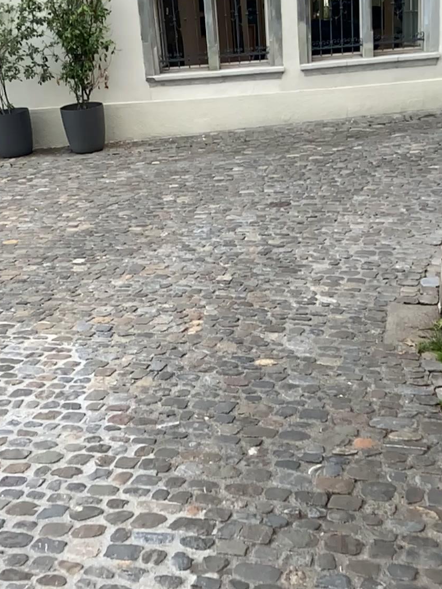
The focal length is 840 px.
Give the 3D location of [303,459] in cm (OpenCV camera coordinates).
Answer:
(30, 60, 303)

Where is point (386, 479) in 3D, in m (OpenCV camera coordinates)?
(0.57, 0.64, 2.85)

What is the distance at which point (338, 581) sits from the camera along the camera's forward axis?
7.62ft

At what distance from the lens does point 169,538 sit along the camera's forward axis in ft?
8.54

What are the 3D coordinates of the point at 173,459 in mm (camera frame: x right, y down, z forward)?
(-177, 616, 3095)

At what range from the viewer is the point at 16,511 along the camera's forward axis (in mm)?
2869

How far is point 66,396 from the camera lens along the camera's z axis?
374 cm

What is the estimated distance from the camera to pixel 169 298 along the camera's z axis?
4931mm

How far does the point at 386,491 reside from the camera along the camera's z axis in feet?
9.11

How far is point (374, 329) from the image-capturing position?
4276mm

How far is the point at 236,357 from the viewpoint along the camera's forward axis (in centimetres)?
401

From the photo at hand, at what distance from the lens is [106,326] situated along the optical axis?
15.0 feet
